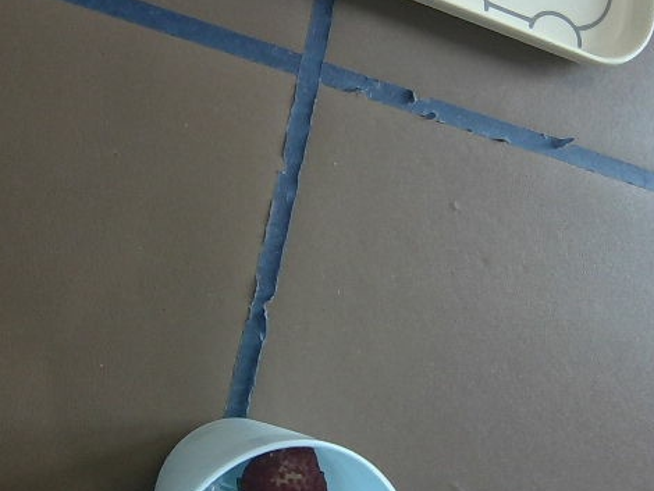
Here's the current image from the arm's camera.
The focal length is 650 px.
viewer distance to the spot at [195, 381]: 25 cm
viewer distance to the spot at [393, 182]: 29 cm
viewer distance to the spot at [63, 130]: 24 cm
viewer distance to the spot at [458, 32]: 30 cm
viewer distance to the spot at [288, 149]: 27 cm
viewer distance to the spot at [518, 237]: 31 cm
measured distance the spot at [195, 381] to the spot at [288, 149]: 10 cm
